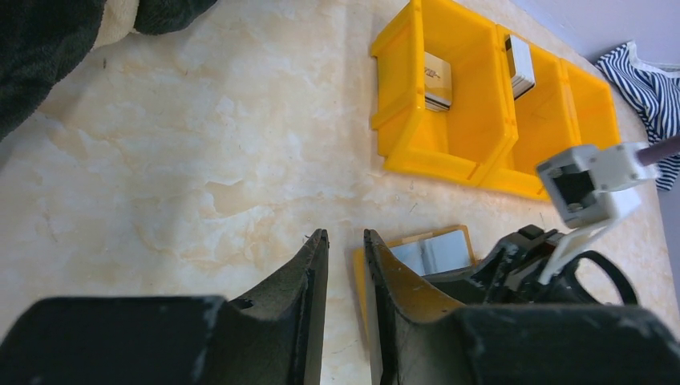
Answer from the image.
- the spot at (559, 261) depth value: 0.185 m
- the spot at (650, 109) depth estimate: 0.692 m
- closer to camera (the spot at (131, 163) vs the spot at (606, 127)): the spot at (131, 163)
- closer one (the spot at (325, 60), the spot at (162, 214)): the spot at (162, 214)
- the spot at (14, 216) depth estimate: 0.211 m
